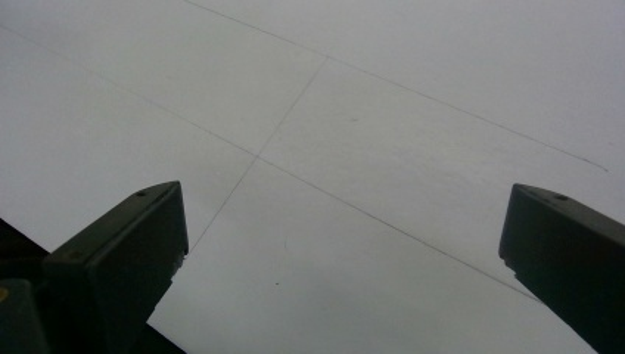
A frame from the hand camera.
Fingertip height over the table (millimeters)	73
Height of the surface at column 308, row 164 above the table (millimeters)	0
